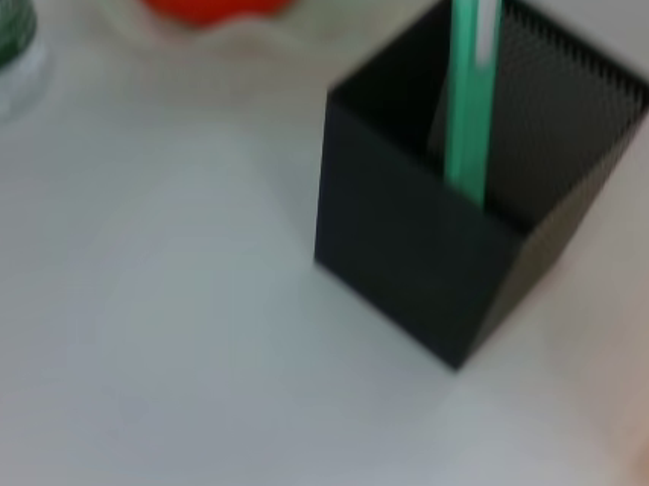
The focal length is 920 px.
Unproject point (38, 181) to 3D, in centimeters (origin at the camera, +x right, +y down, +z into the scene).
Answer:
(-11.1, -2.4, 36.6)

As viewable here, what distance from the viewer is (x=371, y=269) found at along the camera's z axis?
0.323 m

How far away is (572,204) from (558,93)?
0.047 m

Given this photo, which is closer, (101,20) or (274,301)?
(274,301)

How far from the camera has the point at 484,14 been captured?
27.7cm

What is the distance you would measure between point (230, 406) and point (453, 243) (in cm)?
10.8

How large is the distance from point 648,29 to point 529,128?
141 millimetres

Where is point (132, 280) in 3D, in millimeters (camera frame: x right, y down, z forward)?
(-71, 14, 347)

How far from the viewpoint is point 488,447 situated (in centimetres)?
32.3

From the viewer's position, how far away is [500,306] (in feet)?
0.985

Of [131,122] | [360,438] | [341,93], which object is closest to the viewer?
[341,93]

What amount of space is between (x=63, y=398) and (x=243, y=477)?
0.226 ft

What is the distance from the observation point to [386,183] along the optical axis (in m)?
0.270

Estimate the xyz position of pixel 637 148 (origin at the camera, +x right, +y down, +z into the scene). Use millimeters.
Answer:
(133, -41, 388)

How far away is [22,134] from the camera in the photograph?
14.81 inches

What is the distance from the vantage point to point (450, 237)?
267 millimetres

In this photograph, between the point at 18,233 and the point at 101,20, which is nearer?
the point at 18,233

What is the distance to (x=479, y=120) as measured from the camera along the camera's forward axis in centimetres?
30.5

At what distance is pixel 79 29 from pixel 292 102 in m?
0.097

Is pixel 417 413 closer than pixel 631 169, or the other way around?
pixel 417 413

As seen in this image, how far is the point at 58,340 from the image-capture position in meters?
0.335

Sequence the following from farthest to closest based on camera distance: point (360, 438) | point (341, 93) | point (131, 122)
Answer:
point (131, 122) > point (360, 438) > point (341, 93)

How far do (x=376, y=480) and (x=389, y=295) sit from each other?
0.064m
